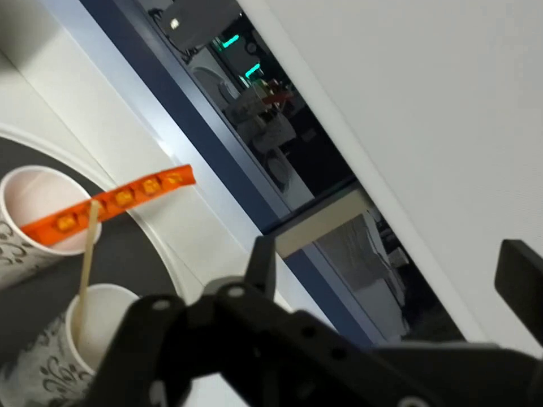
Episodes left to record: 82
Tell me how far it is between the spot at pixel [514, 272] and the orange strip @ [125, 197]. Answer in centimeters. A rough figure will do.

approx. 36 cm

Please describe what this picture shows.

A tilted view shows two patterned paper cups on a dark round surface, one holding an orange strip and the other a thin pale stick, with black gripper parts in the foreground and a cluttered dark area visible between pale panels.

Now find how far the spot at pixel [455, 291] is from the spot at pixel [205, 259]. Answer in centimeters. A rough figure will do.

approx. 47 cm

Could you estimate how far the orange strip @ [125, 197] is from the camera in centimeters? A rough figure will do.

approx. 42 cm

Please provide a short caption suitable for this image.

Two patterned cups beside a black gripper

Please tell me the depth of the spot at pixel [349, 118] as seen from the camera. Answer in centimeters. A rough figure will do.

approx. 69 cm

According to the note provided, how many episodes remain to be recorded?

82 episodes

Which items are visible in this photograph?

Two patterned cups, an orange strip, a thin pale stick, black gripper parts, pale panels and a dark cluttered background are visible.

